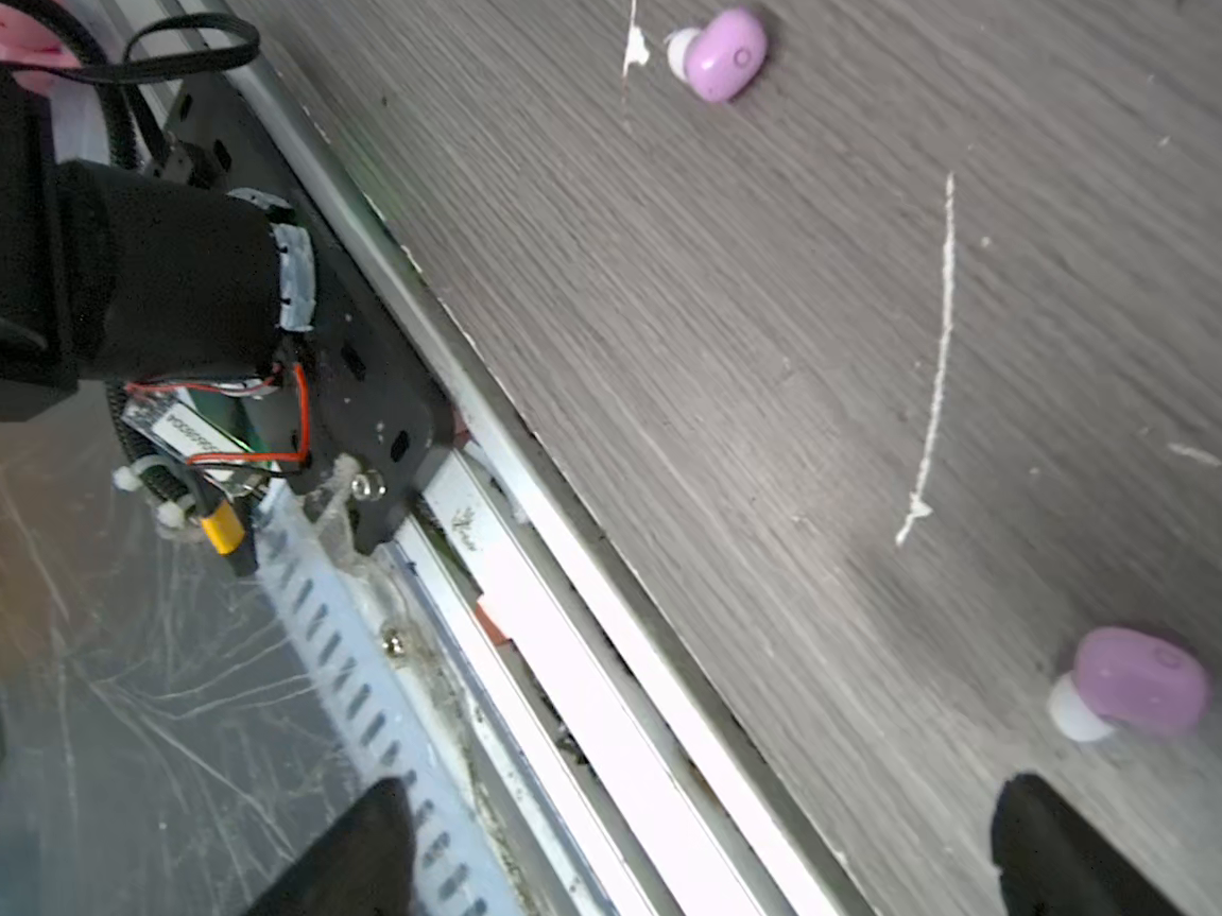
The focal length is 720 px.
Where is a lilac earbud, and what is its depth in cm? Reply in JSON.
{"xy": [717, 59], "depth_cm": 17.5}
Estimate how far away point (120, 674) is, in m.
0.334
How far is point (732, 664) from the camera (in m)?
0.186
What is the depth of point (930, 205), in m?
0.161
